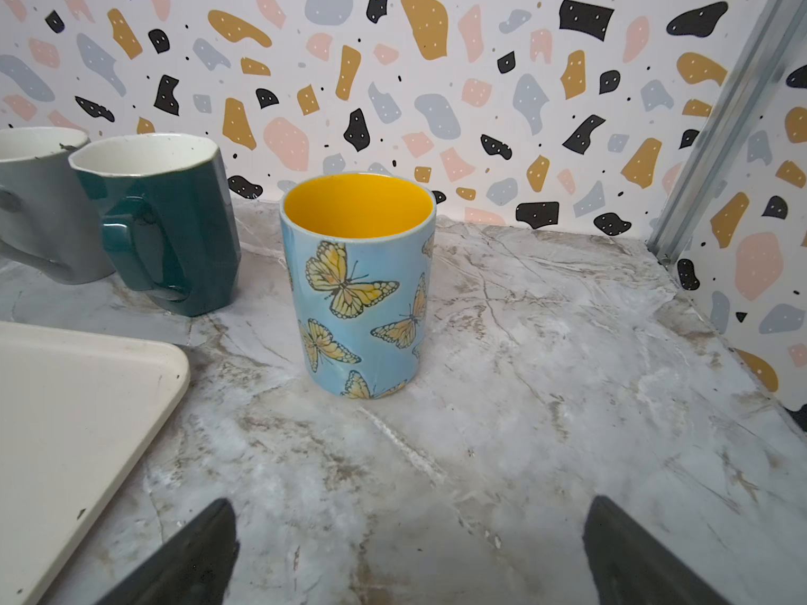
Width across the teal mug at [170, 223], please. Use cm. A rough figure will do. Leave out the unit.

9

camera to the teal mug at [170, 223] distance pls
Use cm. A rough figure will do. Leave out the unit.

23

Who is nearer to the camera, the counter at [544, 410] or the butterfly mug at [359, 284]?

butterfly mug

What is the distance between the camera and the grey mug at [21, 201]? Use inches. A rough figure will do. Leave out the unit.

10

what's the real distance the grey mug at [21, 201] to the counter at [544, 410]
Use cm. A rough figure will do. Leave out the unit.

39

